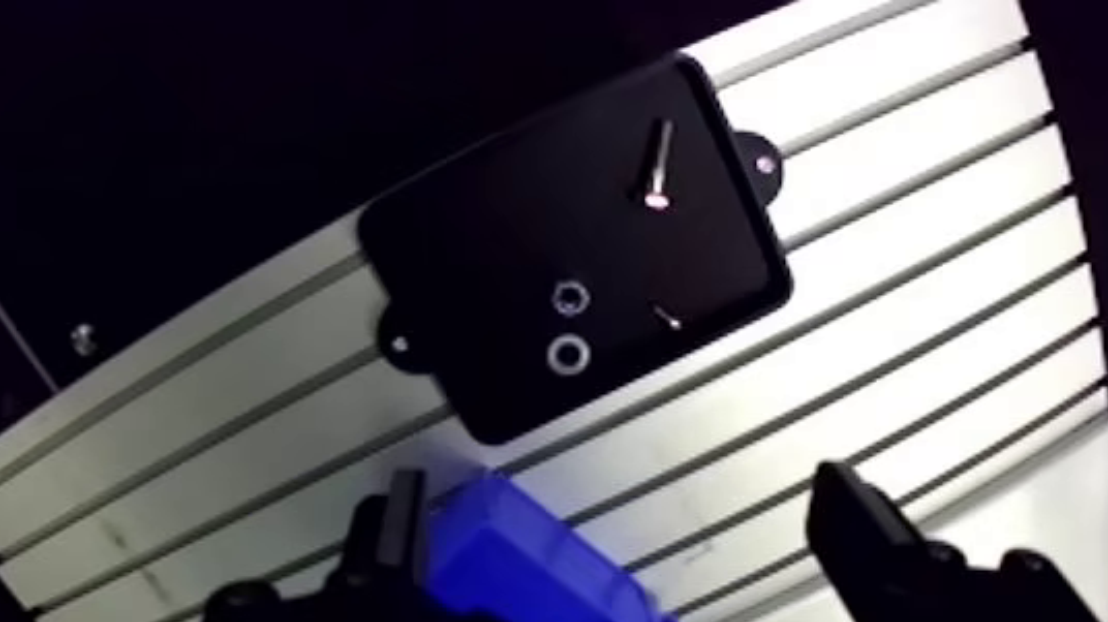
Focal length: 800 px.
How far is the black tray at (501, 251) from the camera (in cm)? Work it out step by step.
Real size ≈ 15.3 cm
Opposite edges: (513, 126), (639, 377)
Apparent size = √((639 - 513)² + (377 - 126)²) = 281 px
Depth = focal length × real size / apparent size = 800 × 15.3 / 281 = 43.6 cm
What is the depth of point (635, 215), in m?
0.409
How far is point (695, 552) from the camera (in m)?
0.493
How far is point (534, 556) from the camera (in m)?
0.410
